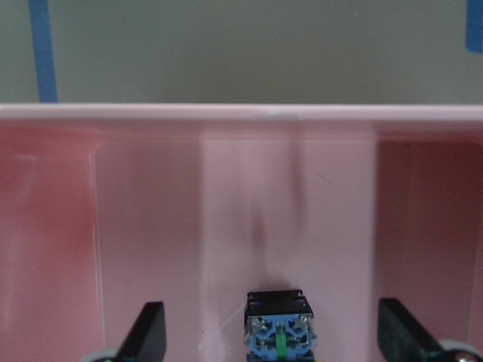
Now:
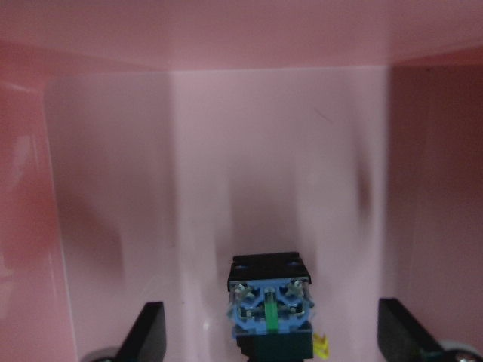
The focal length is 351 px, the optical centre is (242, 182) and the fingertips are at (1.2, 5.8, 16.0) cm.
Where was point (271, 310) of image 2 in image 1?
[281, 340]
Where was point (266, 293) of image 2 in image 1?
[277, 326]
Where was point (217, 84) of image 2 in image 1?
[240, 151]
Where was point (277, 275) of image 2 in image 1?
[286, 311]
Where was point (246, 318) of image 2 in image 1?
[260, 347]
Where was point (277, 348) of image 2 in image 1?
out of view
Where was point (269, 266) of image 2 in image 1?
[279, 303]
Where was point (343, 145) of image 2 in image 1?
[339, 203]
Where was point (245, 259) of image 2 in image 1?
[259, 295]
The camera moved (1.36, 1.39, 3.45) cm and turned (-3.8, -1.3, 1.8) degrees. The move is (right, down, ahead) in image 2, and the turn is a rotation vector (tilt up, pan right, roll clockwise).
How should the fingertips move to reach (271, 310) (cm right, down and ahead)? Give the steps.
Match in image 1: (281, 340)
Lens distortion: small
Without the rotation = (281, 340) rotated by (3.8, 1.3, -1.8) degrees = (292, 312)
Shift in x = 292 - 271 = 21 px
Pixels from centre = 292 - 242 = 50 px
Depth = (focal length * move right - pixels from centre * move ahead) / shift = (351 * 1.36 - 50 * 3.45) / 21 = (477.36 - 172.5) / 21 = 304.86 / 21 = 14.5 cm
Right of the camera = (x - centre x) * depth / focal length = (271 - 242) * 14.5 / 351 = 1.2 cm
Down from the camera = (y - centre y) * depth / focal length = (310 - 182) * 14.5 / 351 = 5.3 cm
From the fingertips = (right, down, depth) - fingertips = (1.2, 5.3, 14.5) - (1.2, 5.8, 16.0) = (0.0, -0.5, -1.5) cm
Between the fingers? yes
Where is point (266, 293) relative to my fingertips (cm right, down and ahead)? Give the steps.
Match in image 1: (277, 326)
Lens distortion: small
Without the rotation = (277, 326) rotated by (3.8, 1.3, -1.8) degrees = (288, 299)
Shift in x = 288 - 266 = 22 px
Pixels from centre = 288 - 242 = 46 px
Depth = (focal length * move right - pixels from centre * move ahead) / shift = (351 * 1.36 - 46 * 3.45) / 22 = (477.36 - 158.7) / 22 = 318.66 / 22 = 14.5 cm
Right of the camera = (x - centre x) * depth / focal length = (266 - 242) * 14.5 / 351 = 1.0 cm
Down from the camera = (y - centre y) * depth / focal length = (293 - 182) * 14.5 / 351 = 4.6 cm
From the fingertips = (right, down, depth) - fingertips = (1.0, 4.6, 14.5) - (1.2, 5.8, 16.0) = (-0.2, -1.2, -1.5) cm
Between the fingers? maybe
